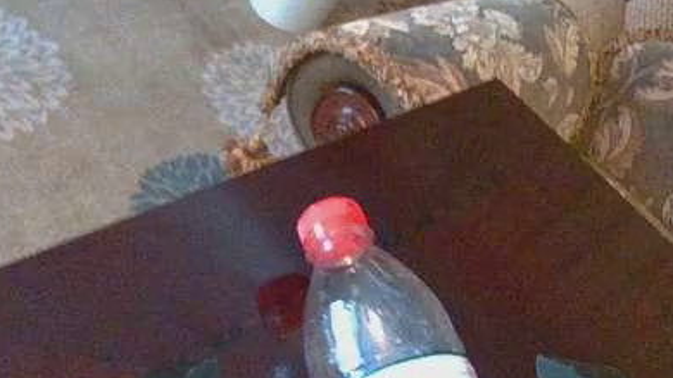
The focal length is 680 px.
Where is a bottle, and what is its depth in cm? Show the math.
Pixel: (389, 366)
Opposite edges: (306, 358), (437, 301)
Span in the image = √((437 - 306)² + (358 - 301)²) = 143 px
True span ≈ 5.8 cm
Depth = focal length × true span / span in the image = 680 × 5.8 / 143 = 27.6 cm
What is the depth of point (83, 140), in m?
1.40
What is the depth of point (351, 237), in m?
0.30
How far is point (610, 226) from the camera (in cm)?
47.8
